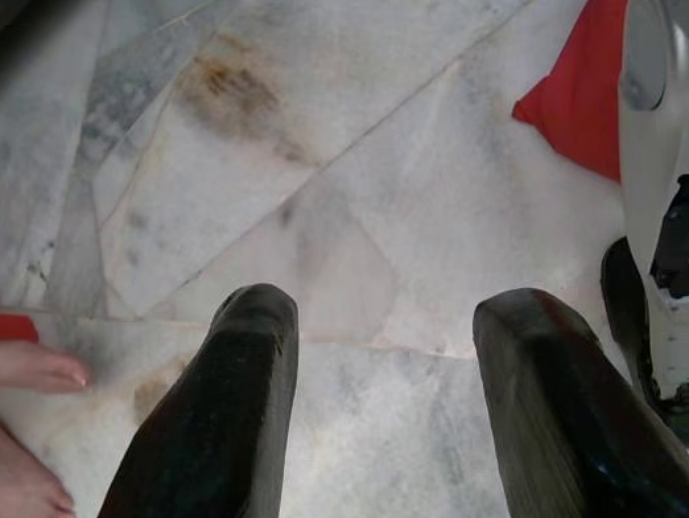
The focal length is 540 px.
The depth of the surface at (x=25, y=321) minus the depth of the surface at (x=565, y=20) comes out to 0.21 m.
The depth of the surface at (x=46, y=267) minus the depth of the surface at (x=292, y=275) comes out to 0.15 m.
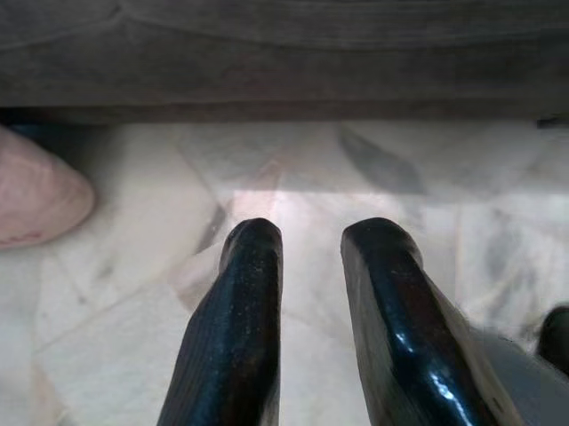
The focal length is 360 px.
The depth of the surface at (x=196, y=249) minus the depth of the pink cushion at (x=36, y=196) comes out to 0.14 m.
The depth of the surface at (x=319, y=272) minus the depth of the surface at (x=273, y=30) comes out to 0.34 m.
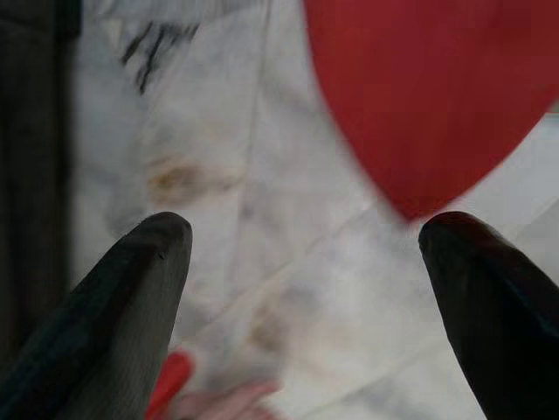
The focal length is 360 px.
The depth of the surface at (x=98, y=64) minus the depth of the surface at (x=163, y=260) comes out to 0.75 m.
